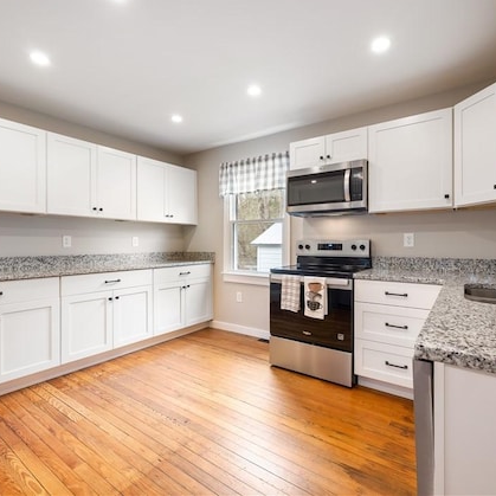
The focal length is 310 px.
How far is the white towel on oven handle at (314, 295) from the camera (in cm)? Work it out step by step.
Edges: (315, 277), (315, 319)
Actual size ≈ 34.9 cm
Size in the image = 319 - 277 = 42 px
Distance = focal length * actual size / size in the image = 310 * 34.9 / 42 = 257.6 cm
